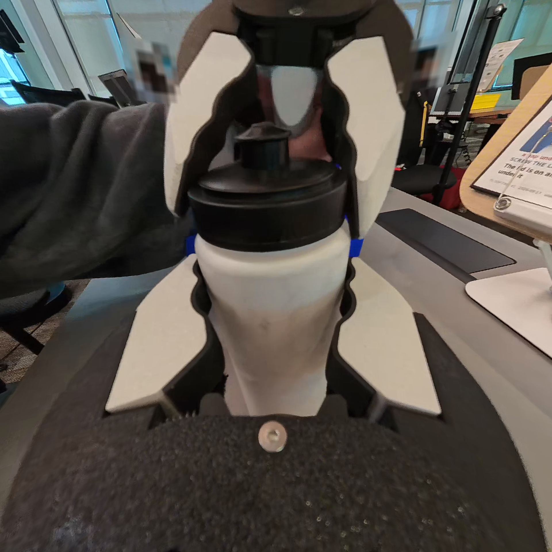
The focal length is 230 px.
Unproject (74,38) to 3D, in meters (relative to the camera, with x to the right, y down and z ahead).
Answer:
(-3.022, -3.555, 3.465)

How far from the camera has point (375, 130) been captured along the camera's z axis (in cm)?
9.3

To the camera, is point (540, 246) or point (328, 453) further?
point (540, 246)

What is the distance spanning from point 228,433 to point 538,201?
320 millimetres

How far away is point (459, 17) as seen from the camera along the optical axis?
426.7cm

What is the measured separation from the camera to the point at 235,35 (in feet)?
0.371

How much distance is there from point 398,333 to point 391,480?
0.045 meters

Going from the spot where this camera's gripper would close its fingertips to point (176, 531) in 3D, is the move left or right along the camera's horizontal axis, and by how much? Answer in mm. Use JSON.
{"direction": "left", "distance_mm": 16}

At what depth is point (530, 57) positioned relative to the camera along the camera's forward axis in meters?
1.708

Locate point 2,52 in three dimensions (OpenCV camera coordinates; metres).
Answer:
(-3.709, -3.032, 3.137)

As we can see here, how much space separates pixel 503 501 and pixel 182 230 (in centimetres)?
31.2

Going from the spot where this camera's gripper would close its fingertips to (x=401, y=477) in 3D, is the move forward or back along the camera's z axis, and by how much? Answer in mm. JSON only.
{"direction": "back", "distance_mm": 99}

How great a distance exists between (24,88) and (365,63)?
1.311m

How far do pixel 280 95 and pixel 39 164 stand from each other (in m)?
0.255

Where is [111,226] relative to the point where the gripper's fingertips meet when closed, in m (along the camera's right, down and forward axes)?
(-0.178, -0.043, 0.109)

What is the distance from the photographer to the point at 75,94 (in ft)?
3.363

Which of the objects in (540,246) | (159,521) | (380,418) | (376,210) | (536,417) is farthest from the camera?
(540,246)

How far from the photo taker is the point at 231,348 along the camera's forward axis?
0.125 metres

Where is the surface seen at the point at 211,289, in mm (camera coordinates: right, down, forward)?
(-29, 6, 104)

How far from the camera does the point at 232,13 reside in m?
0.116

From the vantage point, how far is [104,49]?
3596mm

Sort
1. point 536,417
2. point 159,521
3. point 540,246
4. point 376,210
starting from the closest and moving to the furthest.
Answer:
point 159,521 → point 376,210 → point 536,417 → point 540,246

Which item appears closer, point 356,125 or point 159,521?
point 159,521

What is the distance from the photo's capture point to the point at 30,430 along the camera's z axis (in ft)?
0.714

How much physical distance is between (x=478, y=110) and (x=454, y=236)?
8.574 ft

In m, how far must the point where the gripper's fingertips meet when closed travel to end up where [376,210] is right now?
0.066

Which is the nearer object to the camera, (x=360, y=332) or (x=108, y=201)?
(x=360, y=332)
